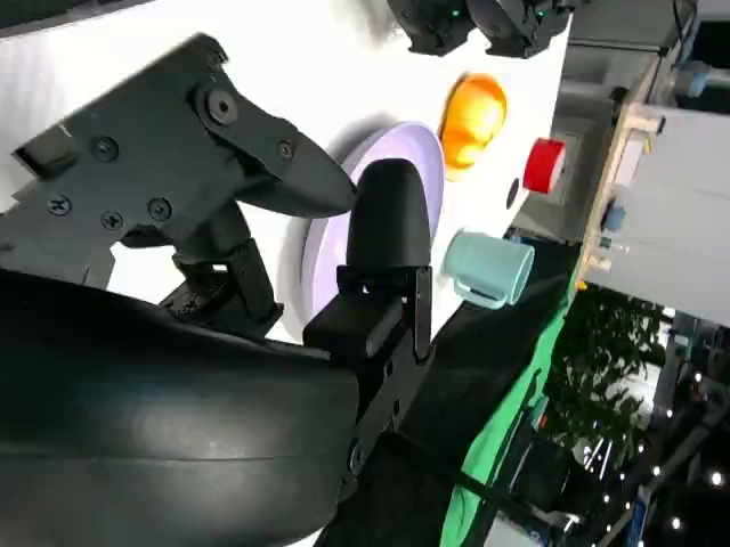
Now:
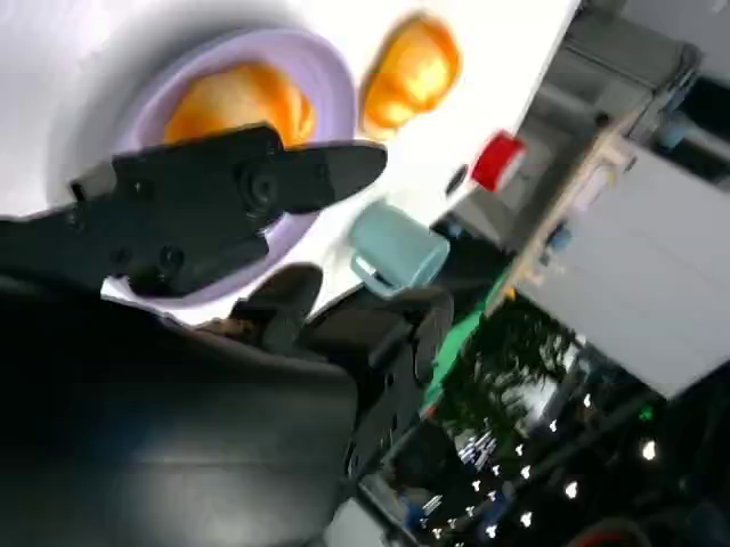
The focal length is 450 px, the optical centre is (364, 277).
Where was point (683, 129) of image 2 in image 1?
[702, 75]
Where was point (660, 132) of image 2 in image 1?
[680, 86]
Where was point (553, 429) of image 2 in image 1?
[671, 416]
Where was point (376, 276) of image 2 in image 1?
[474, 292]
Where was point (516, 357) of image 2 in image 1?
[606, 350]
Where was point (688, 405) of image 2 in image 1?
out of view
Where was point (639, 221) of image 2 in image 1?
[690, 178]
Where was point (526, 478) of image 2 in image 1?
[660, 478]
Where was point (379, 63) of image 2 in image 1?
[444, 120]
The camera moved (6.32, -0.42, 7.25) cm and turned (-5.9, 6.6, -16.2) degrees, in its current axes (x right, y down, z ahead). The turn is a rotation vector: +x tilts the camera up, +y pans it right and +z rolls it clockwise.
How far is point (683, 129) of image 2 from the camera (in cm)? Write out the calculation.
Match in image 1: (702, 75)
Lens distortion: small
Without the rotation = (702, 75) rotated by (5.9, -6.6, 16.2) degrees = (685, 130)
Disparity in x = 685 - 683 = 2 px, too small to triangulate
Depth ≈ 235.3 cm
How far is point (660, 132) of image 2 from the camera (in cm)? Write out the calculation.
Match in image 1: (680, 86)
Lens distortion: small
Without the rotation = (680, 86) rotated by (5.9, -6.6, 16.2) degrees = (663, 134)
Disparity in x = 663 - 660 = 3 px, too small to triangulate
Depth ≈ 239.0 cm
